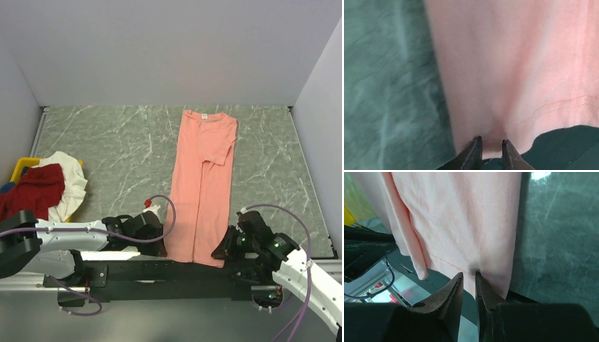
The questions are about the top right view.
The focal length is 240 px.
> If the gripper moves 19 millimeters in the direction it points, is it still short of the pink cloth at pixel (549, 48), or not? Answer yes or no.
Yes
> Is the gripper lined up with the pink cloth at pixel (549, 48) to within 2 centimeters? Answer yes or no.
No
